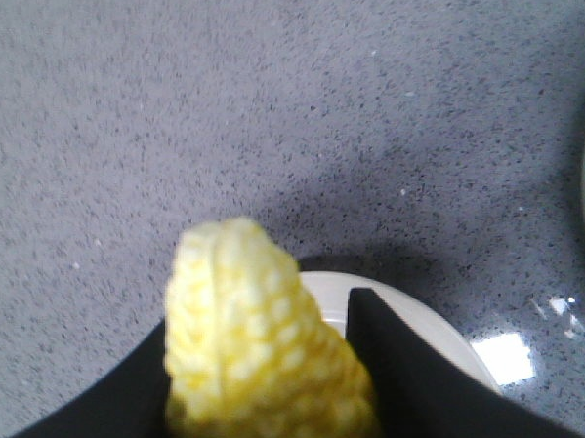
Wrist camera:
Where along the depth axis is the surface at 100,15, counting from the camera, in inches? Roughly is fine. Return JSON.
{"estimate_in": 14}
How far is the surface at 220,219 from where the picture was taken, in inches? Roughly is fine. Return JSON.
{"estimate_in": 12}
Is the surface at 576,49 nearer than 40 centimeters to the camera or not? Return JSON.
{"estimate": true}
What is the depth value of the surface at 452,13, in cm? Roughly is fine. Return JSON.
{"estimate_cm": 30}
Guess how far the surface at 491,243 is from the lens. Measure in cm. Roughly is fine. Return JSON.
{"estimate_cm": 28}
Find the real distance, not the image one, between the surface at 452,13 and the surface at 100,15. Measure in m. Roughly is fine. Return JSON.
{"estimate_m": 0.25}
